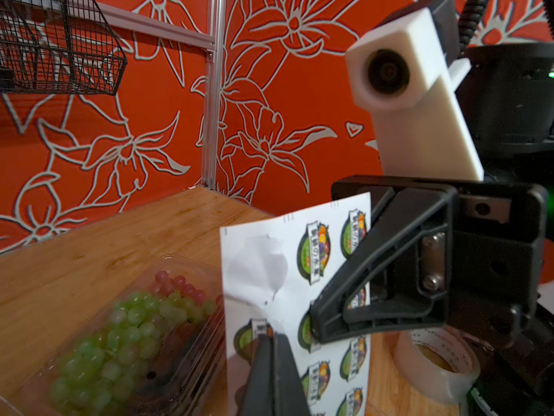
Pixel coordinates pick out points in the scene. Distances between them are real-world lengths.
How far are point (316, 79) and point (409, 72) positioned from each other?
587 millimetres

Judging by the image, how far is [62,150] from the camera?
1.642 ft

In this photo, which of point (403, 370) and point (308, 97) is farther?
point (308, 97)

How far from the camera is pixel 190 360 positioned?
278 mm

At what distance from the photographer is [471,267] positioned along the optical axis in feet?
0.450

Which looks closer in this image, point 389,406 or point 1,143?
point 389,406

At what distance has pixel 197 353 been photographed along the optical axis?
286 millimetres

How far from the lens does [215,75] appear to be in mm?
759

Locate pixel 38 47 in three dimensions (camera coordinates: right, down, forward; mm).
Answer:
(-287, -181, 298)

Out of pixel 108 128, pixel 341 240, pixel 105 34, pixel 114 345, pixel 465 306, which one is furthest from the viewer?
pixel 108 128

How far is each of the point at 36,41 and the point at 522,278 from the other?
0.643 metres

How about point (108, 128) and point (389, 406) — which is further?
point (108, 128)

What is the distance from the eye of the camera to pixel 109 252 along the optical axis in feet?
1.623

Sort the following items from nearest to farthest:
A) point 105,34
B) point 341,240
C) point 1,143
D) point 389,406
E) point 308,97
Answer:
1. point 341,240
2. point 389,406
3. point 1,143
4. point 105,34
5. point 308,97

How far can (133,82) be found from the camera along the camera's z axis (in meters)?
0.580

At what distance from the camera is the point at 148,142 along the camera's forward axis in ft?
2.171

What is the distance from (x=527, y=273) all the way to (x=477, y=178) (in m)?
0.048

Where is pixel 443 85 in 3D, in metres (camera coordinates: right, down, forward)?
(0.081, -0.056, 0.127)

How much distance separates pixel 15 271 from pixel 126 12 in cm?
48.9

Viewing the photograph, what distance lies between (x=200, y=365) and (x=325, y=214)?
251 mm

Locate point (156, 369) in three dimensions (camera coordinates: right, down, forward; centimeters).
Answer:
(-12.0, 15.0, 25.9)

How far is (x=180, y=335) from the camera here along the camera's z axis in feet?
0.974

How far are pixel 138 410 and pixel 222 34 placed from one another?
800 millimetres
